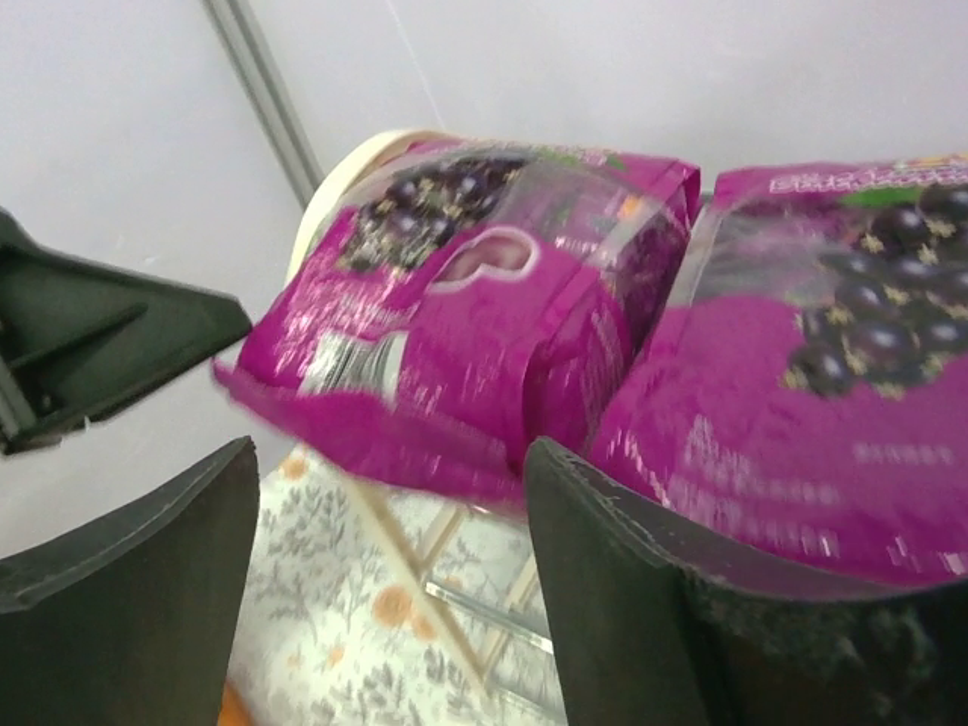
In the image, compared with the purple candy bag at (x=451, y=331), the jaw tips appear lower.
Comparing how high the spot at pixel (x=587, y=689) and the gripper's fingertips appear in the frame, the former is lower.
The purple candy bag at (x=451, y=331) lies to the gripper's right.
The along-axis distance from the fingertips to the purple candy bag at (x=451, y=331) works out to 44 millimetres.
